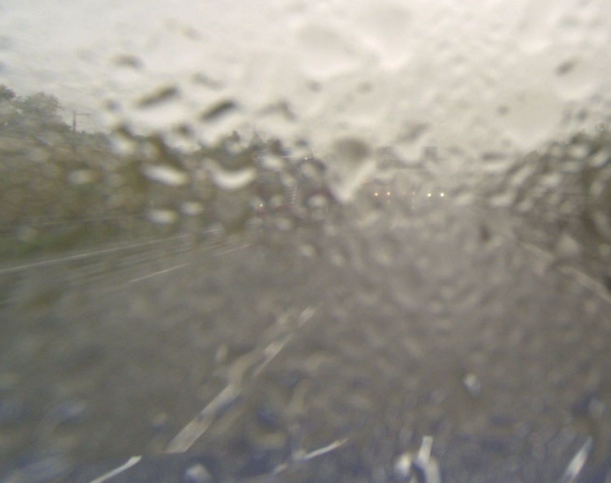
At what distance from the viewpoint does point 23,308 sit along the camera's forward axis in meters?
8.86

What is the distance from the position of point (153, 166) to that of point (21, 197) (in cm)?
1644

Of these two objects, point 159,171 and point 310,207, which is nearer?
point 310,207

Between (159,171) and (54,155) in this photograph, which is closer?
(54,155)

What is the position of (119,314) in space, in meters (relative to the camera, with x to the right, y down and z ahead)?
(-2.37, 0.96, 7.79)

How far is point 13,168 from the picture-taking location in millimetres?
26314

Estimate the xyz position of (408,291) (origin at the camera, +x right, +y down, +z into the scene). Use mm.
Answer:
(1650, 755, 7383)

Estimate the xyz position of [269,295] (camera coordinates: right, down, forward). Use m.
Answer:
(-0.42, 0.82, 8.22)

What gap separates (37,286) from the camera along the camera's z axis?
421 inches

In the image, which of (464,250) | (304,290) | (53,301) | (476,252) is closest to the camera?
(304,290)

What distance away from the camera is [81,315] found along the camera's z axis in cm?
789

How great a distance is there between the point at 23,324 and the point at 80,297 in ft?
4.90

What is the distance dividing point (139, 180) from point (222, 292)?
2691 centimetres

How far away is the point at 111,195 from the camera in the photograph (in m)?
26.9

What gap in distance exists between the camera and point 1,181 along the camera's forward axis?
2430 cm

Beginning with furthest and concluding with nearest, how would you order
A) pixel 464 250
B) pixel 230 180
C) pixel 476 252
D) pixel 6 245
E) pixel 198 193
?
1. pixel 230 180
2. pixel 198 193
3. pixel 6 245
4. pixel 464 250
5. pixel 476 252

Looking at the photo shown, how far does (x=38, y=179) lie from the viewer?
2616cm

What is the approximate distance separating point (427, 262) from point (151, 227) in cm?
1694

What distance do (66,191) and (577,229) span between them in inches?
879

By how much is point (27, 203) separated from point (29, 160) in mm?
6445

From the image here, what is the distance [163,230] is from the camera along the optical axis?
2412 centimetres

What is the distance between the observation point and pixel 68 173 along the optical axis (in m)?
29.0

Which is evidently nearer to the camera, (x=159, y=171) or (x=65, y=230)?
(x=65, y=230)
